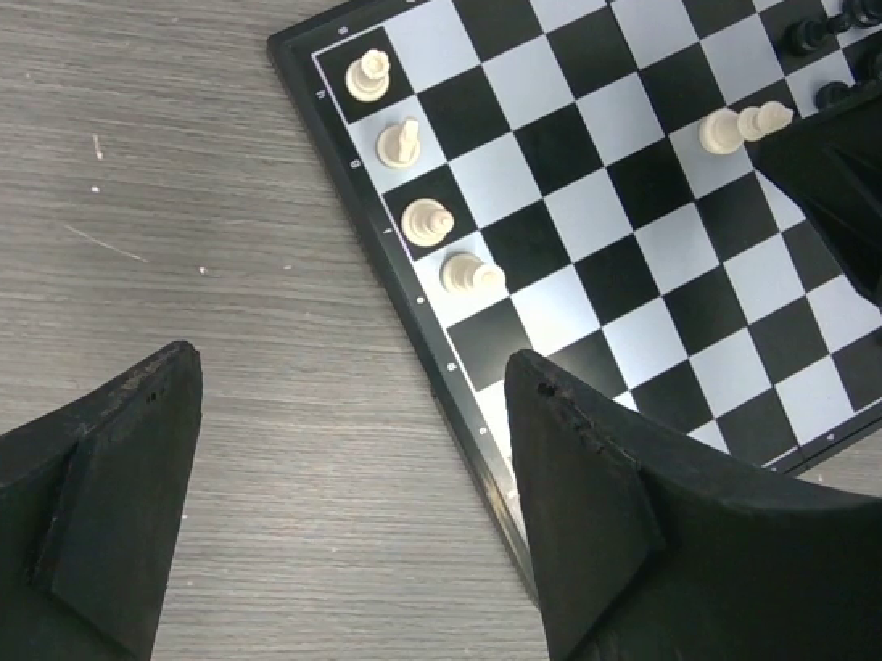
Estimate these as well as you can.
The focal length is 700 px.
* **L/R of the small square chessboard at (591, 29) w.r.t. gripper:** Right
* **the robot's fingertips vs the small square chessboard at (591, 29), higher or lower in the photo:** Lower
